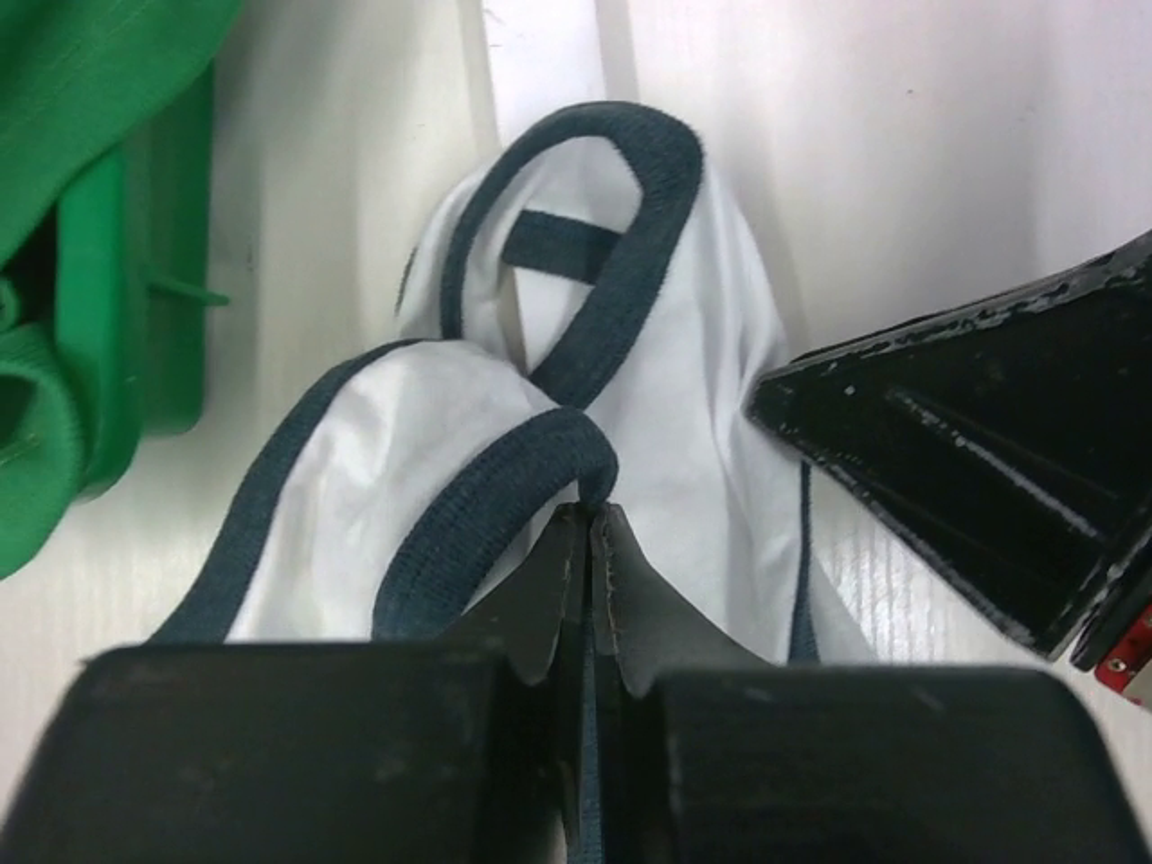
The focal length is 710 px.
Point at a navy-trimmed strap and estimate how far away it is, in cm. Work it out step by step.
Position in the image: (558, 449)
Edge pixels: (373, 611), (599, 431)
Span in pixels = √((599 − 373)² + (611 − 431)²) = 289 px
Real span ≈ 5.7 cm
Distance = focal length × real span ÷ span in pixels = 710 × 5.7 ÷ 289 = 14.0 cm
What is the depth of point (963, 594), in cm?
13.3
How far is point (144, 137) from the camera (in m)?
0.141
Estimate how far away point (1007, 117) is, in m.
0.190
